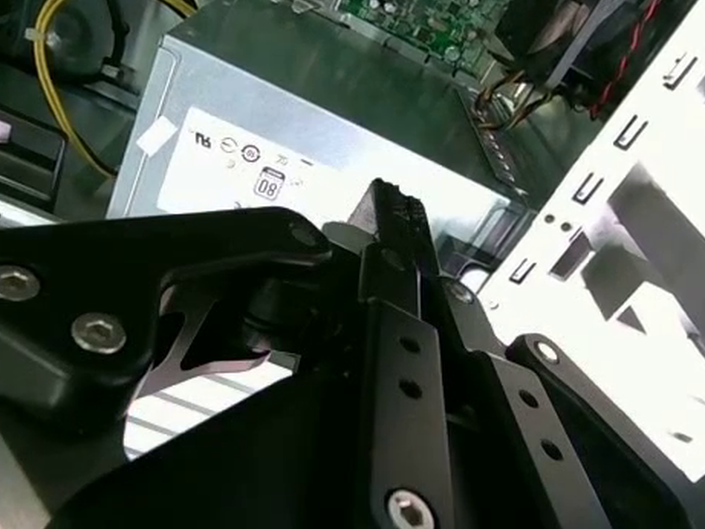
How much distance separates the camera from the point at [25, 196]?
A) 22 cm
B) 37 cm
A
How much distance separates the camera from the point at [68, 123]?
A) 54 cm
B) 27 cm
B
How much distance separates the camera from the grey power supply at [315, 86]?
A) 12 cm
B) 22 cm
C) 7 cm
D) 4 cm
B
How much distance separates the camera from the point at [219, 32]?
A) 15 cm
B) 10 cm
C) 22 cm
D) 6 cm
C
